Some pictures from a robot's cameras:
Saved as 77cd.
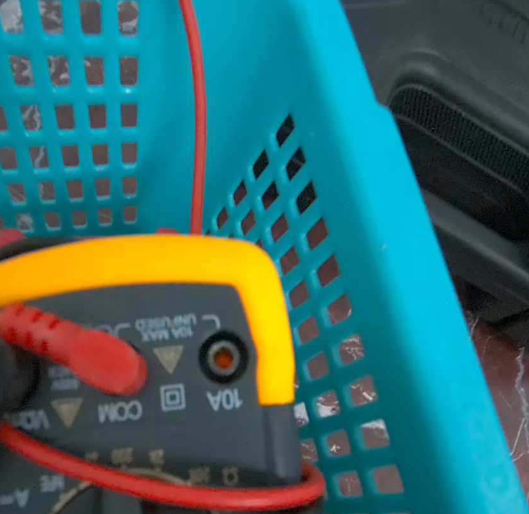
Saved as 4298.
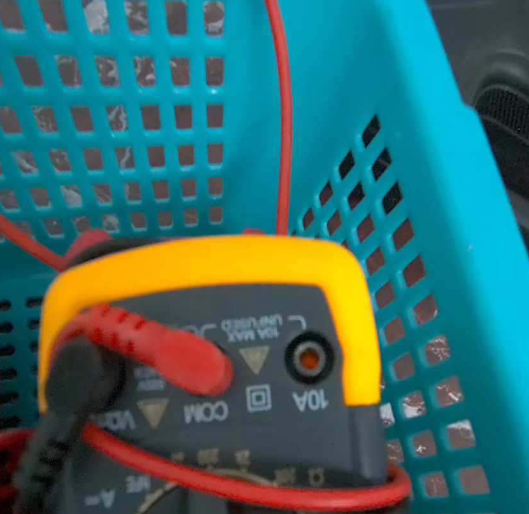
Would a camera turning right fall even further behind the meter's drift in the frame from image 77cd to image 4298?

no

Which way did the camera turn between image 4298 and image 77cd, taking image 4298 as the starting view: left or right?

right

